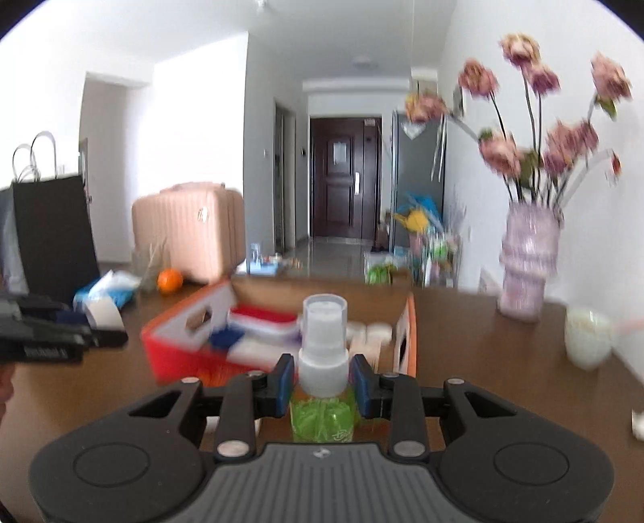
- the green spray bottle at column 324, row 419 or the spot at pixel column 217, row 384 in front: the green spray bottle at column 324, row 419
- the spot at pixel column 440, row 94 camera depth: 2.64 meters
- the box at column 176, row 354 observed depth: 0.31 meters
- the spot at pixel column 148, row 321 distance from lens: 0.51 meters
